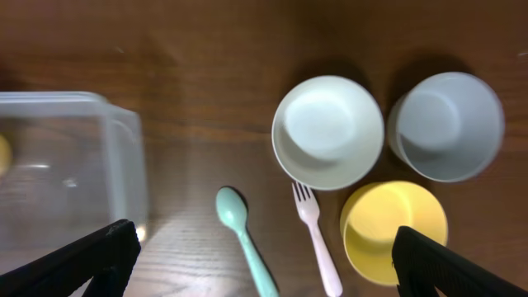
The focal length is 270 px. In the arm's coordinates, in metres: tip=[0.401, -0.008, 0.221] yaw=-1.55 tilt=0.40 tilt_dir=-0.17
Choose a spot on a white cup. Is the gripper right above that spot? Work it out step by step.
White cup: pixel (446, 118)
Where the gripper would land: (247, 170)
Error right in the image ≈ 0.249 m
Error up in the image ≈ 0.065 m
Image right, in the arm's axes = (cos(yaw), sin(yaw)) = (cos(-1.55), sin(-1.55)) = (0.021, -1.000)
Image up, in the arm's axes = (-sin(yaw), cos(yaw)) = (1.000, 0.021)
Move = error right × image right + error up × image up = 0.249 × (0.021, -1.000) + 0.065 × (1.000, 0.021) = (0.070, -0.248) m
Target = tip + move = (0.401, -0.008) + (0.070, -0.248) = (0.471, -0.256) m
Length of the move = √(0.070² + (-0.248)²) = 0.258 m
Lined up (within 0.02 m)? 0.258 ≥ 0.02, so no
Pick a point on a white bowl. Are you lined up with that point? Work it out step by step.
White bowl: pixel (327, 130)
Where the gripper would land: (247, 170)
Error right in the image ≈ 0.096 m
Error up in the image ≈ 0.048 m
Image right, in the arm's axes = (cos(yaw), sin(yaw)) = (cos(-1.55), sin(-1.55)) = (0.021, -1.000)
Image up, in the arm's axes = (-sin(yaw), cos(yaw)) = (1.000, 0.021)
Move = error right × image right + error up × image up = 0.096 × (0.021, -1.000) + 0.048 × (1.000, 0.021) = (0.050, -0.095) m
Target = tip + move = (0.401, -0.008) + (0.050, -0.095) = (0.451, -0.103) m
Length of the move = √(0.050² + (-0.095)²) = 0.107 m
Lined up (within 0.02 m)? 0.107 ≥ 0.02, so no
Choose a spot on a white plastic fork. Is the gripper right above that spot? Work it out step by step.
White plastic fork: pixel (307, 205)
Where the gripper would land: (247, 170)
Error right in the image ≈ 0.073 m
Error up in the image ≈ -0.043 m
Image right, in the arm's axes = (cos(yaw), sin(yaw)) = (cos(-1.55), sin(-1.55)) = (0.021, -1.000)
Image up, in the arm's axes = (-sin(yaw), cos(yaw)) = (1.000, 0.021)
Move = error right × image right + error up × image up = 0.073 × (0.021, -1.000) + (-0.043) × (1.000, 0.021) = (-0.041, -0.074) m
Target = tip + move = (0.401, -0.008) + (-0.041, -0.074) = (0.360, -0.082) m
Length of the move = √((-0.041)² + (-0.074)²) = 0.085 m
Lined up (within 0.02 m)? 0.085 ≥ 0.02, so no
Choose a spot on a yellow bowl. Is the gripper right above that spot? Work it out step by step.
Yellow bowl: pixel (388, 205)
Where the gripper would land: (247, 170)
Error right in the image ≈ 0.178 m
Error up in the image ≈ -0.046 m
Image right, in the arm's axes = (cos(yaw), sin(yaw)) = (cos(-1.55), sin(-1.55)) = (0.021, -1.000)
Image up, in the arm's axes = (-sin(yaw), cos(yaw)) = (1.000, 0.021)
Move = error right × image right + error up × image up = 0.178 × (0.021, -1.000) + (-0.046) × (1.000, 0.021) = (-0.042, -0.179) m
Target = tip + move = (0.401, -0.008) + (-0.042, -0.179) = (0.359, -0.187) m
Length of the move = √((-0.042)² + (-0.179)²) = 0.184 m
Lined up (within 0.02 m)? 0.184 ≥ 0.02, so no
